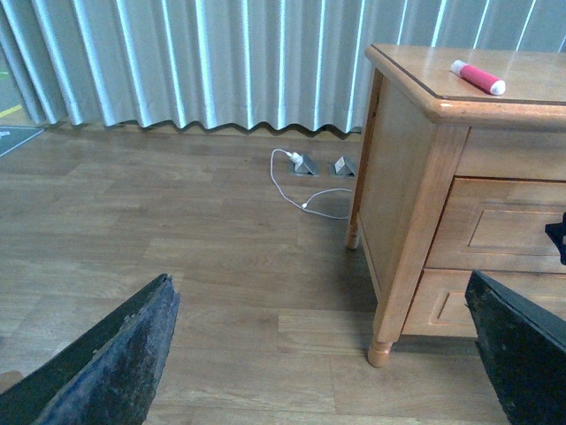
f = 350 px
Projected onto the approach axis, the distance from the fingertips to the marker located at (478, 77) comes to 360 millimetres.
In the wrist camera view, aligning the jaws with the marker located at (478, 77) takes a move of 220 millimetres right and 4 millimetres up.
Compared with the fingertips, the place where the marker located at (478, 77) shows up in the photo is higher.
